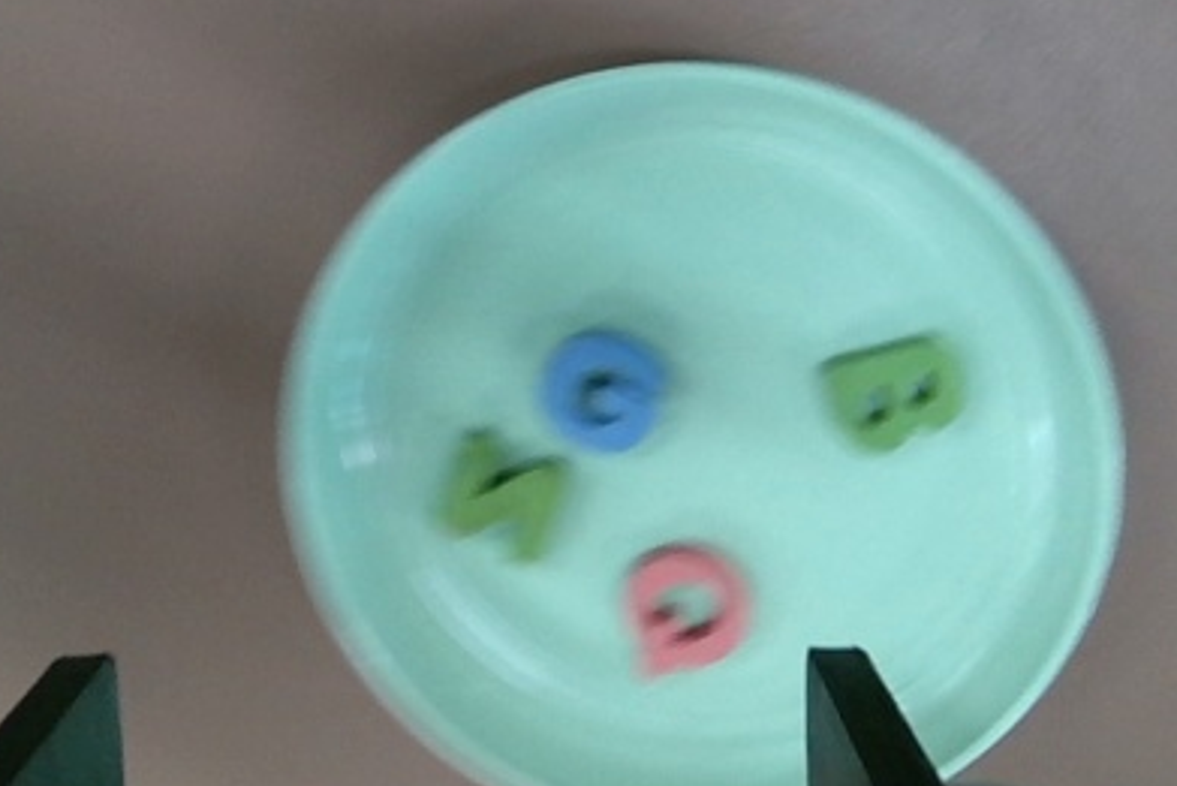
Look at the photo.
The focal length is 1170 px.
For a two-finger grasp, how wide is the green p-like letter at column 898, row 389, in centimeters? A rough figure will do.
Approximately 2 centimeters.
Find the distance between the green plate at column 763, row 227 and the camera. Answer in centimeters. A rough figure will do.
Maybe 29 centimeters.
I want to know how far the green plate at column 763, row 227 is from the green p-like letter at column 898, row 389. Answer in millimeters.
roughly 51 millimeters
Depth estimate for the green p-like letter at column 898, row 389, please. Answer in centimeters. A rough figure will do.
Depth: 28 centimeters.
